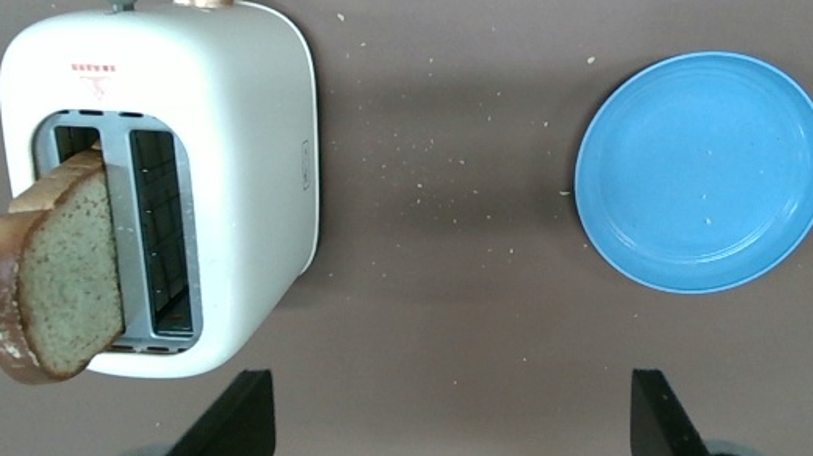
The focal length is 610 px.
* **pre-approach end effector alignment for the toaster located at (194,88):** 5.9 inches to the left, 3.3 inches up.
* **remaining end effector advance to the bread slice located at (55,302):** 5.5 inches.
* **remaining stroke from the gripper tips to the toaster located at (194,88):** 6.6 inches.
